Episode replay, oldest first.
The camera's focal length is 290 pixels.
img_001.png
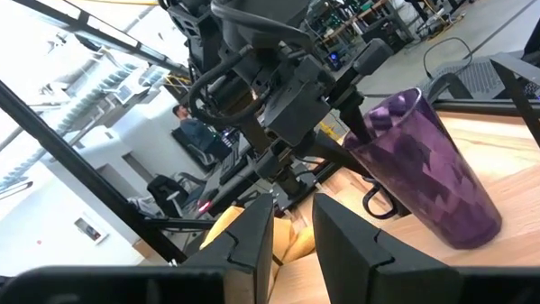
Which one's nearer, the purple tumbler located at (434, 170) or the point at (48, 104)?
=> purple tumbler located at (434, 170)
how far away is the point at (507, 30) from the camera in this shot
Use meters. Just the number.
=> 2.70
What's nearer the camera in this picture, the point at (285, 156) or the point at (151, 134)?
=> point at (285, 156)
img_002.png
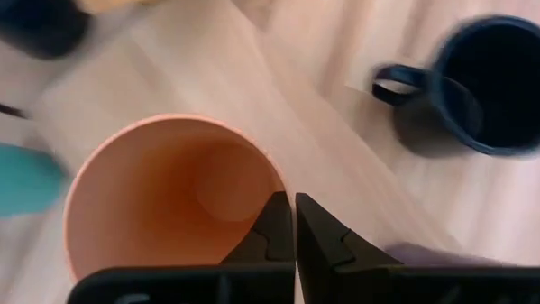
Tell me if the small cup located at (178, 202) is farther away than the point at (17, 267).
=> No
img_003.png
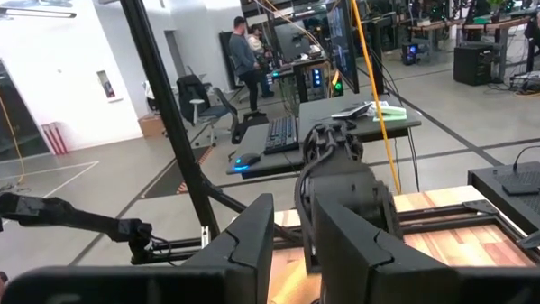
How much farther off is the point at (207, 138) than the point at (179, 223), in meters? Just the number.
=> 2.05
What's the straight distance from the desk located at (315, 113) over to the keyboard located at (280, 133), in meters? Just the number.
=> 0.19
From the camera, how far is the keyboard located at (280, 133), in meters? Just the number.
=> 1.43
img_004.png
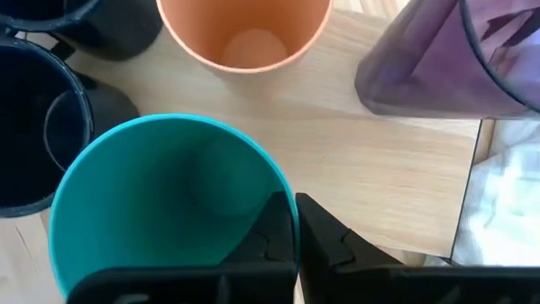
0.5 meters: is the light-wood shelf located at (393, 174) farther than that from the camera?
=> No
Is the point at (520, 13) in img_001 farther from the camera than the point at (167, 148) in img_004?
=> Yes
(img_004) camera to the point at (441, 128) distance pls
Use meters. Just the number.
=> 0.28
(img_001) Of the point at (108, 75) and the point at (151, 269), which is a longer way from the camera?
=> point at (108, 75)
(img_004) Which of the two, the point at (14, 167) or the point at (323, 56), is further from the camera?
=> point at (323, 56)
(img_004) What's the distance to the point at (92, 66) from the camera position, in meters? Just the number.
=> 0.26
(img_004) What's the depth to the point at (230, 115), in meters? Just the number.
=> 0.27
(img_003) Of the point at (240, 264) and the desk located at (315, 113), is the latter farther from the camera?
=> Yes
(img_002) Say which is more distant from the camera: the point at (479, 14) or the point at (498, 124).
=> point at (479, 14)
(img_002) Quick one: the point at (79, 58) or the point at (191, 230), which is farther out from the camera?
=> point at (79, 58)
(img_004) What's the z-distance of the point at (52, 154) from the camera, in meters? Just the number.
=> 0.25
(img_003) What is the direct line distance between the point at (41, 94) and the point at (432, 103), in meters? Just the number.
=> 6.32
